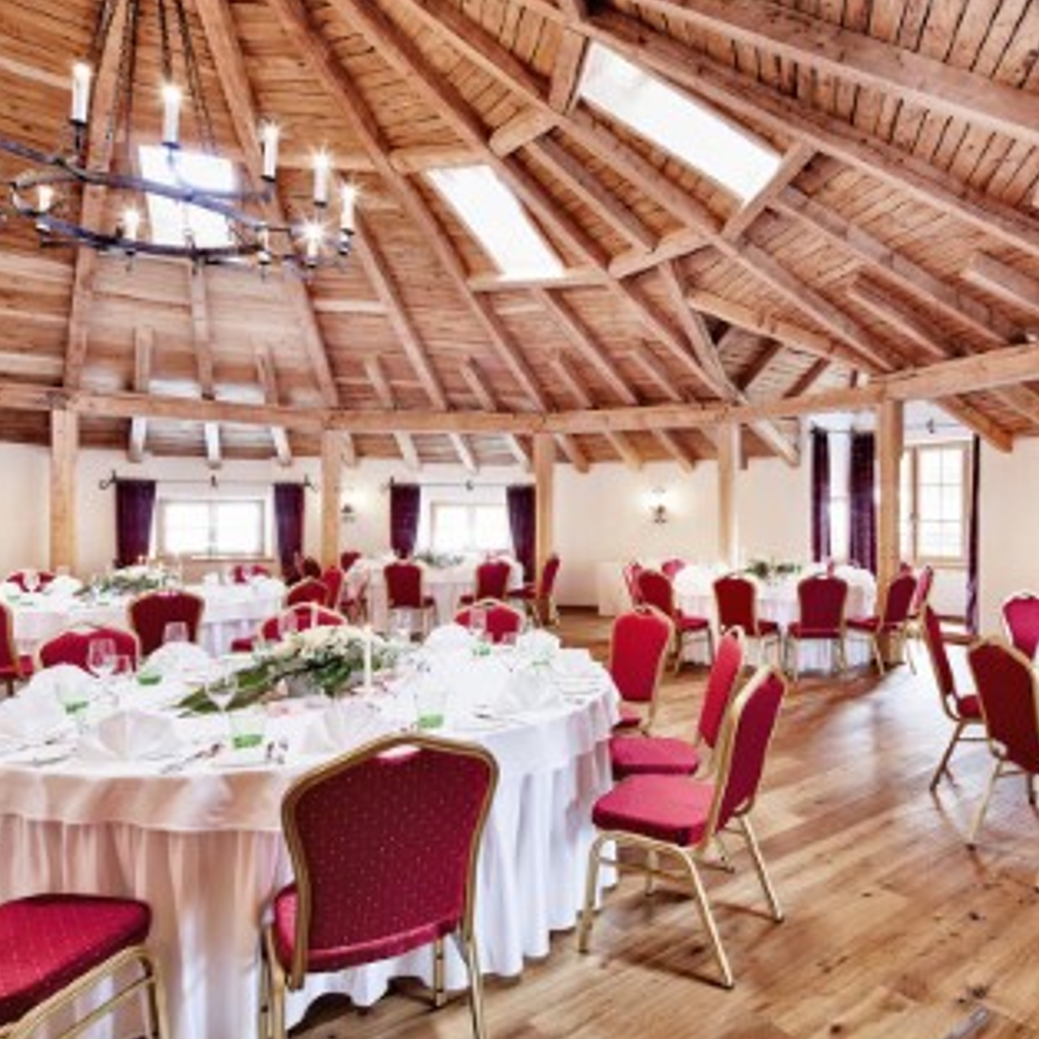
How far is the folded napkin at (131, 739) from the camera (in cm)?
251.6
